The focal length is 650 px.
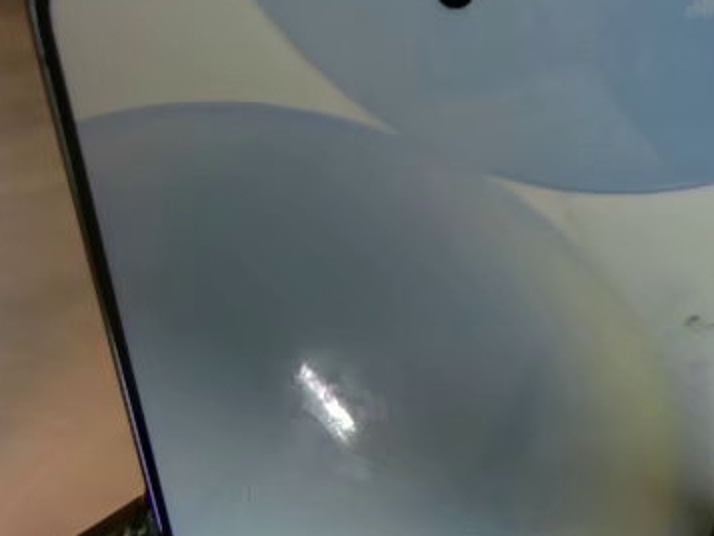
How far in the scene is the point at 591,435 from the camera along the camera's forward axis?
2.88 inches

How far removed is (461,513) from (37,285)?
11.4 centimetres

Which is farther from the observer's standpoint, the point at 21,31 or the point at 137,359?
the point at 21,31

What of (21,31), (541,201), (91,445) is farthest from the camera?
(91,445)

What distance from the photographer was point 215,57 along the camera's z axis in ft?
0.212

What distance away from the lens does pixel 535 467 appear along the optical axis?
0.076 m

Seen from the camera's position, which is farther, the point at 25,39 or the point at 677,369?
the point at 25,39

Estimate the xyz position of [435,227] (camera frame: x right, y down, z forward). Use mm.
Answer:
(8, -4, 67)

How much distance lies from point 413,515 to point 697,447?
0.120 ft

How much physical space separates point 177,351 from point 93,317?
0.108 metres

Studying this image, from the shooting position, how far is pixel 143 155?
0.070 meters

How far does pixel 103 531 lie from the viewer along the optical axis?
8.4 cm

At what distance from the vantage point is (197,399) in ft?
0.261

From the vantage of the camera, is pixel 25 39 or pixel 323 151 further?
pixel 25 39

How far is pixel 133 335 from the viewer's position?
78 millimetres

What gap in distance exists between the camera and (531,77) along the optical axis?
0.198ft

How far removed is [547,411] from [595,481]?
0.012 meters

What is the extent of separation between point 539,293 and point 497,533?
0.035m

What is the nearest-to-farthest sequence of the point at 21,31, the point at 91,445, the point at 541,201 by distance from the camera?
the point at 541,201 → the point at 21,31 → the point at 91,445

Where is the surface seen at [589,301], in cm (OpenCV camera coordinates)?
(2.5, 0.4, 6.7)

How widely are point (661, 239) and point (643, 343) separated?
0.012 meters

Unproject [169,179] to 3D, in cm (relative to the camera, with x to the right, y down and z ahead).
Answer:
(-1.9, -0.9, 7.0)

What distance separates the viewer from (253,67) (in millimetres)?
64
